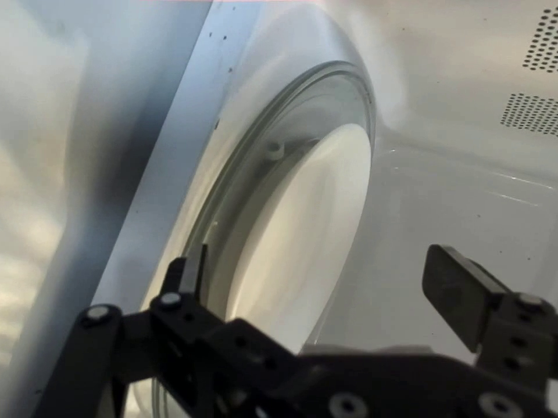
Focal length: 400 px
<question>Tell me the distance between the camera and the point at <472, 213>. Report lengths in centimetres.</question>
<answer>37.9 cm</answer>
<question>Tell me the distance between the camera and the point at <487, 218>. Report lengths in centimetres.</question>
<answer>37.4 cm</answer>
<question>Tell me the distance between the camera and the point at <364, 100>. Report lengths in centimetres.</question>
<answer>29.0 cm</answer>
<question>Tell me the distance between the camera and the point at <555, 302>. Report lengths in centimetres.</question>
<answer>34.7 cm</answer>
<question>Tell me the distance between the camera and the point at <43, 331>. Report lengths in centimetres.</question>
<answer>17.6 cm</answer>
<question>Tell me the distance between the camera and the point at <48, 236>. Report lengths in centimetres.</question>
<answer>16.1 cm</answer>
